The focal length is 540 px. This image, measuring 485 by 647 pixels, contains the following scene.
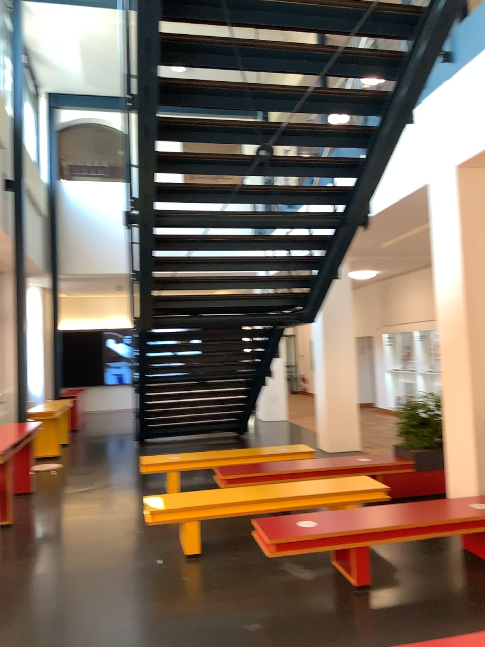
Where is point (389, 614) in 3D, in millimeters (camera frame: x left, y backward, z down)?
(-978, -3568, 1972)

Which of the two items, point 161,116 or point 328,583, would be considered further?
point 161,116

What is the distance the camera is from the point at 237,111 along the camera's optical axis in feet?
14.4

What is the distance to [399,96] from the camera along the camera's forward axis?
14.1 feet

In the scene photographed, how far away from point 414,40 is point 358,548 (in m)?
3.80

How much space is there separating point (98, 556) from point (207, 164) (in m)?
3.54

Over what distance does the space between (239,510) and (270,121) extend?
3370 mm

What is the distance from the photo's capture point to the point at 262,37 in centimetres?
393

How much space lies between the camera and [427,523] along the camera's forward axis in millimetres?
4027

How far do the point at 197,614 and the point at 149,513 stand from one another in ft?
4.10

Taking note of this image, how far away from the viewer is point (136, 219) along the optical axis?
4.94m

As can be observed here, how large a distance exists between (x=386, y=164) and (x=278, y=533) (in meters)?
3.24

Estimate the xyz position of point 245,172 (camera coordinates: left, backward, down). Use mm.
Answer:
(-33, -4906, -1317)

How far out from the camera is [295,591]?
3898mm

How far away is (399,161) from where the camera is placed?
4852mm

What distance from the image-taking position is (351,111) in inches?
178

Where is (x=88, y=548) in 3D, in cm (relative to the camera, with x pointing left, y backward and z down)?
(137, -480, 207)

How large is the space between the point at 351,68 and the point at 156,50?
59.5 inches

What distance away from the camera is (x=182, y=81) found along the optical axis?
161 inches
